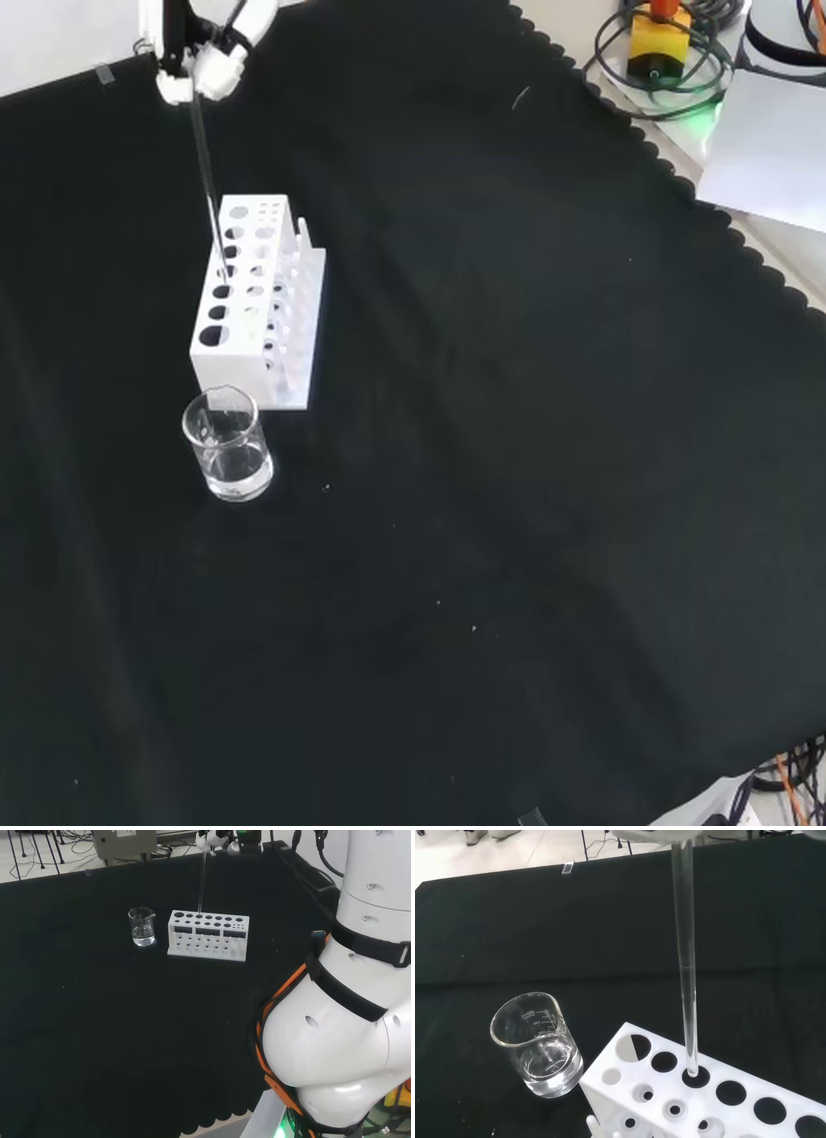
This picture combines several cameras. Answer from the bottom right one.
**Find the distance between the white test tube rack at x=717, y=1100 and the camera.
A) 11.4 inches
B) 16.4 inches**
A

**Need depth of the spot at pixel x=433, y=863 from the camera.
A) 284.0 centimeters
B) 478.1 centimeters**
A

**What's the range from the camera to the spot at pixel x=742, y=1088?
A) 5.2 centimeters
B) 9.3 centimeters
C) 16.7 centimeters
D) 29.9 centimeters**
D

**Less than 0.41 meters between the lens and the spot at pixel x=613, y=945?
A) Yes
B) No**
B

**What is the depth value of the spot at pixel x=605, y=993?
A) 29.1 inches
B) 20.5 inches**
B

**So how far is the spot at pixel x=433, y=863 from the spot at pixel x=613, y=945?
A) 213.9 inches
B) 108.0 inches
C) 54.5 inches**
B

